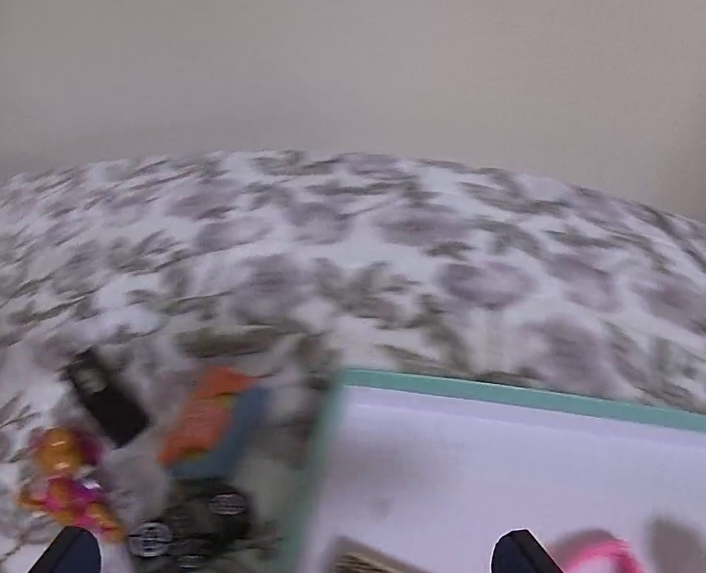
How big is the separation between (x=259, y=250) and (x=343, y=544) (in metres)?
0.237

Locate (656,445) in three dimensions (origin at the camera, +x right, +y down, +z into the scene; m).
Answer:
(0.181, 0.080, 0.224)

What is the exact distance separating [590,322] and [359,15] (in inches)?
13.12

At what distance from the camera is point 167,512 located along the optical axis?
0.197 meters

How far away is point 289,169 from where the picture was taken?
45.6 cm

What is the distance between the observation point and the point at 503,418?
0.797 ft

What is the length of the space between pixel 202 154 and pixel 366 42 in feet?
0.728

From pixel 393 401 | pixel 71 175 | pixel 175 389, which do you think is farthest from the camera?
pixel 71 175

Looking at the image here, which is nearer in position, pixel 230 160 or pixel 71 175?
pixel 230 160

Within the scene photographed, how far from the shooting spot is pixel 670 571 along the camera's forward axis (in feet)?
0.567

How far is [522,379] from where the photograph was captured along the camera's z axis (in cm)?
26.5

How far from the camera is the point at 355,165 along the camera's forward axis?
44.8cm

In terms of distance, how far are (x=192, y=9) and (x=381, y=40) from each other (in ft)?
0.654

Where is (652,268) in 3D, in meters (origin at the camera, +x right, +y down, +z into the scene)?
(0.242, -0.028, 0.329)

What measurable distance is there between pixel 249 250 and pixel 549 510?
28.3cm

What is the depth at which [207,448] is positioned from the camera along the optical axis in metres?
0.229

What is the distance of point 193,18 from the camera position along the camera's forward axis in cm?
43.1

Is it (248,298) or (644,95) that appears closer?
(248,298)

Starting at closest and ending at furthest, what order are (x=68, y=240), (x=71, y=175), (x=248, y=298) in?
(x=248, y=298)
(x=68, y=240)
(x=71, y=175)

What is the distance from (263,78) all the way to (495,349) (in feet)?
1.188

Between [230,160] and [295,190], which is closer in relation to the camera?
[295,190]

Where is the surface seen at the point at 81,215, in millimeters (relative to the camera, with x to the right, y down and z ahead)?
(-294, -93, 461)

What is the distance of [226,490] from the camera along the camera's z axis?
21.7 centimetres
